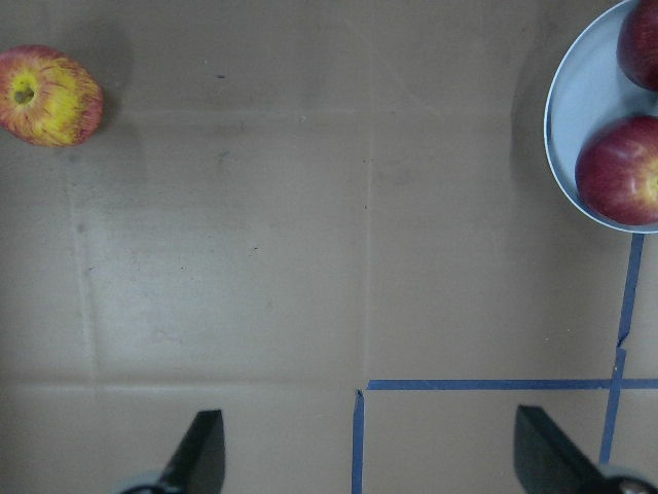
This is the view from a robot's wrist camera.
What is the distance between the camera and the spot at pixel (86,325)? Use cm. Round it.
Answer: 42 centimeters
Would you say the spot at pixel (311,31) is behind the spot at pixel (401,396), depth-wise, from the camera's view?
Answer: no
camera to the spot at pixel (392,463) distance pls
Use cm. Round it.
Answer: 46 centimeters
